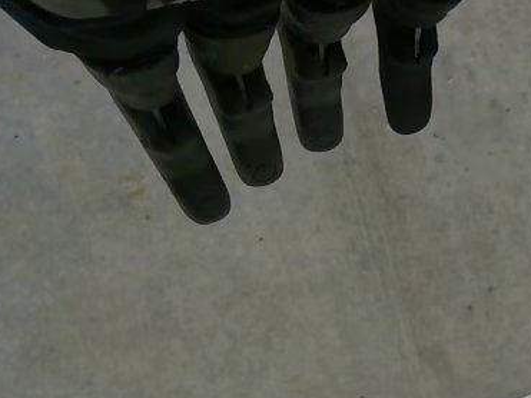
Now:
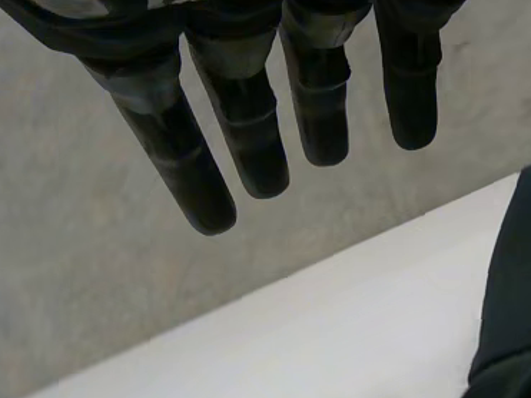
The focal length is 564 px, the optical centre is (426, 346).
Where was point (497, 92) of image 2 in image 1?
[521, 324]
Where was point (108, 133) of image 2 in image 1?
[181, 359]
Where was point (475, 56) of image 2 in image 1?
[504, 296]
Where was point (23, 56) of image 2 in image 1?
[125, 300]
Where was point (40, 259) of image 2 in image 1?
out of view
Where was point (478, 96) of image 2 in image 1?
[505, 328]
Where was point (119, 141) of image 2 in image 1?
[190, 365]
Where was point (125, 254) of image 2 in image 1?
out of view
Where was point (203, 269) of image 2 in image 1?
out of view
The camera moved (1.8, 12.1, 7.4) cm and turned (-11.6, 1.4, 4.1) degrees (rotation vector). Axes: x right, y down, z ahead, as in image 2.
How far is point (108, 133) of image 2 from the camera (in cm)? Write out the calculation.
Same point in image 1: (181, 359)
Lens distortion: small
With the camera's turn undone = (181, 359) rotated by (11.6, -1.4, -4.1) degrees = (159, 262)
Disparity in y = 262 − 133 = 129 px
Pixels from centre = 262 − 346 = -84 px
Depth = (focal length × move down − pixels from centre × move ahead) / disparity = (564 × 12.1 − (-84) × 7.4) / 129 = (6824.4 − (-621.6)) / 129 = 7446 / 129 = 57.7 cm
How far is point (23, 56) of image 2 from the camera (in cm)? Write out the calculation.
Same point in image 1: (125, 300)
Lens distortion: small
With the camera's turn undone = (125, 300) rotated by (11.6, -1.4, -4.1) degrees = (89, 204)
Disparity in y = 204 − 56 = 148 px
Pixels from centre = 204 − 346 = -142 px
Depth = (focal length × move down − pixels from centre × move ahead) / disparity = (564 × 12.1 − (-142) × 7.4) / 148 = (6824.4 − (-1050.8)) / 148 = 7875.2 / 148 = 53.2 cm
